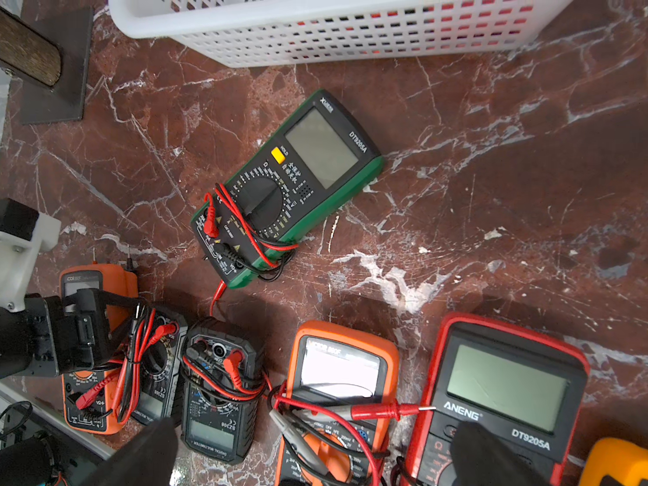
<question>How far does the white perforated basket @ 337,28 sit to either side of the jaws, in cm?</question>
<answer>right by 1.6 centimeters</answer>
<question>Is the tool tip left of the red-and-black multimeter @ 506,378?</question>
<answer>yes</answer>
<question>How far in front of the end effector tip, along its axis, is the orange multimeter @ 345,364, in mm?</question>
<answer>104 millimeters</answer>
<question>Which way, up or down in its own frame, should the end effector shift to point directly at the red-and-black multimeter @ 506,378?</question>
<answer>down</answer>
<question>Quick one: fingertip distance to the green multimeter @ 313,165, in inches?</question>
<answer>7.9 inches</answer>
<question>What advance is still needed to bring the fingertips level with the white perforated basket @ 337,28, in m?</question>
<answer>0.188 meters</answer>
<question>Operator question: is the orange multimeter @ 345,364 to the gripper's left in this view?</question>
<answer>no</answer>
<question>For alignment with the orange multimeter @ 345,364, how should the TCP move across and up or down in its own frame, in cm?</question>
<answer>right by 2.5 centimeters / down by 7.3 centimeters</answer>
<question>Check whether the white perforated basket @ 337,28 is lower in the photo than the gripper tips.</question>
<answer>no</answer>
